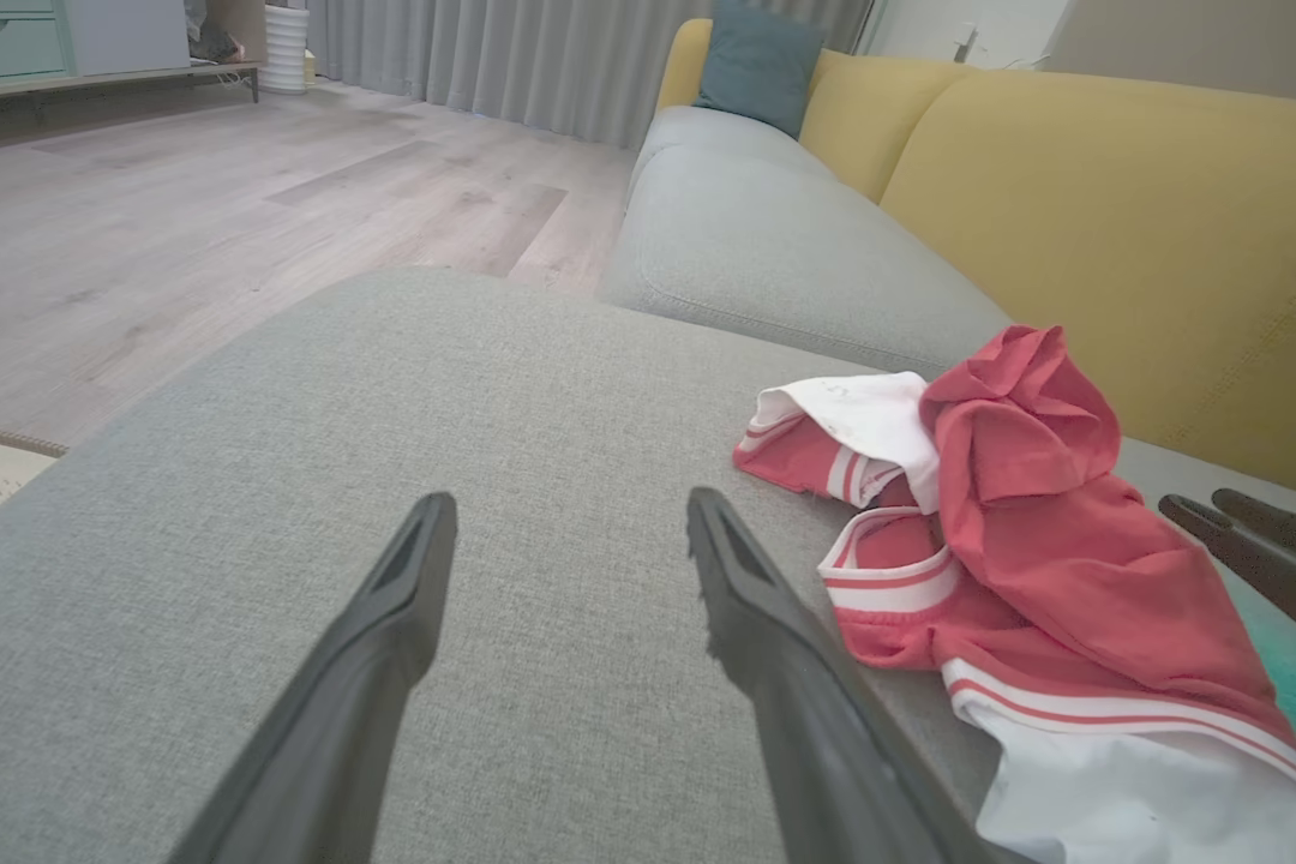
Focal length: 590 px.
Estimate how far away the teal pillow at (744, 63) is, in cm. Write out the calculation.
True size ≈ 42.2 cm
Opposite edges: (708, 54), (809, 80)
Apparent size = √((809 - 708)² + (80 - 54)²) = 104 px
Distance = focal length · true size / apparent size = 590 · 42.2 / 104 = 239.4 cm
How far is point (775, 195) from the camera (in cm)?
100.8
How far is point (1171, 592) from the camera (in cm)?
22.4
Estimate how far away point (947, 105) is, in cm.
123.8
